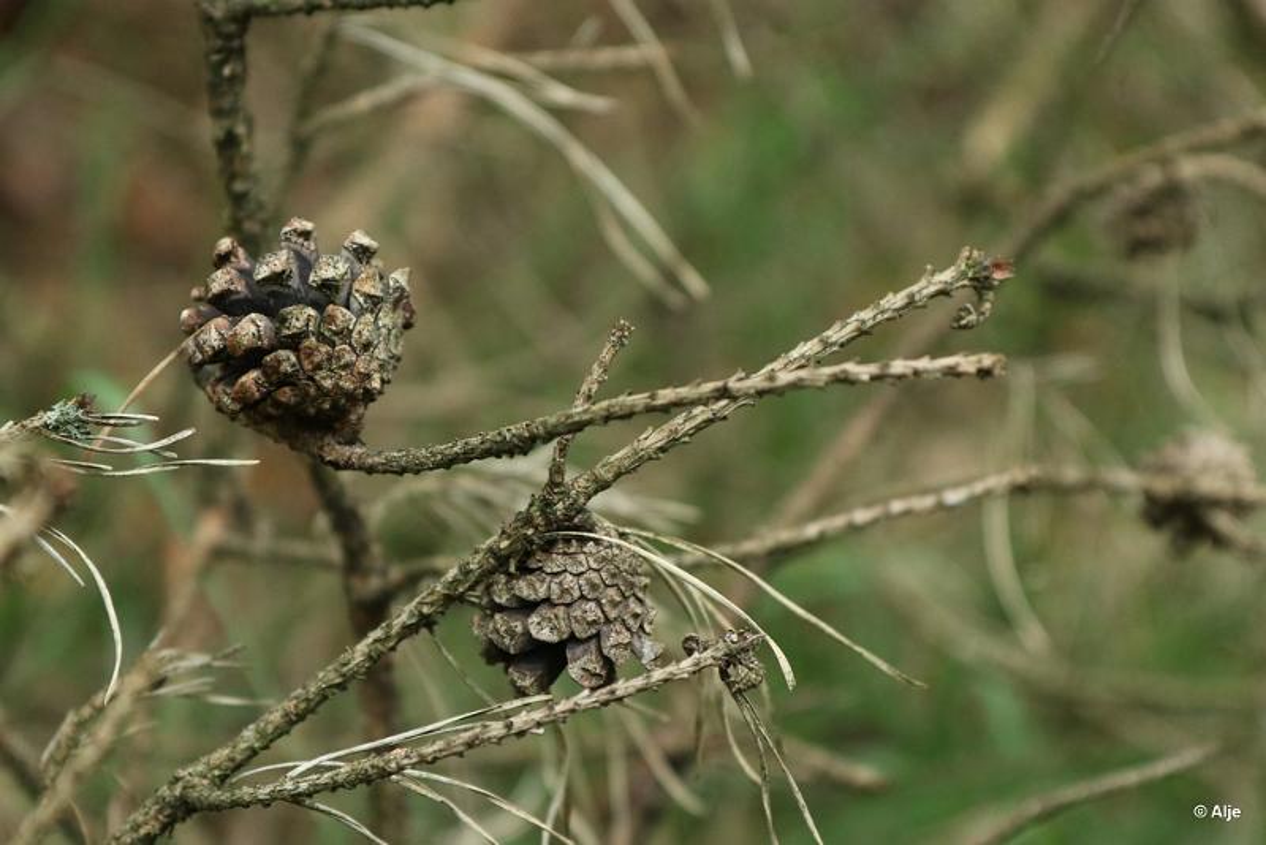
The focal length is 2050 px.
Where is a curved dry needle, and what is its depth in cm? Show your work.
Position in the image: (788, 605)
Opposite edges: (621, 529), (924, 687)
Size in pixels = √((924 - 621)² + (687 - 529)²) = 342 px
Real size ≈ 5.2 cm
Depth = focal length · real size / size in pixels = 2050 · 5.2 / 342 = 31.2 cm
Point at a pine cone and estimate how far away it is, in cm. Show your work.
Position in the image: (298, 334)
Opposite edges: (189, 361), (412, 306)
Size in pixels = √((412 - 189)² + (361 - 306)²) = 230 px
Real size ≈ 3.6 cm
Depth = focal length · real size / size in pixels = 2050 · 3.6 / 230 = 32.1 cm
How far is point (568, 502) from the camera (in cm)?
31.0
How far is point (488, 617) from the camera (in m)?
0.32
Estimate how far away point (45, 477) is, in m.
0.32
